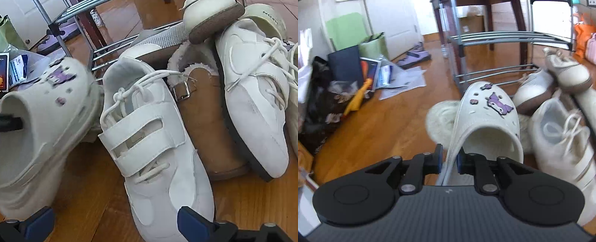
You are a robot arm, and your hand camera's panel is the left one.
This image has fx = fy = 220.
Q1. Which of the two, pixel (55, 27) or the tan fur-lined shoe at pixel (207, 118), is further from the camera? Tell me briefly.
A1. pixel (55, 27)

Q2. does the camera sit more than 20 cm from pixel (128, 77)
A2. Yes

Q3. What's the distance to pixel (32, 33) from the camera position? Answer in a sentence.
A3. It's roughly 128.5 cm from the lens.

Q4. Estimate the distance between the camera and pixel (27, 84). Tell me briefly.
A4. 76.8 cm, roughly.

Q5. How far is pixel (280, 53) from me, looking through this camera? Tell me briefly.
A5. Roughly 24.5 cm.

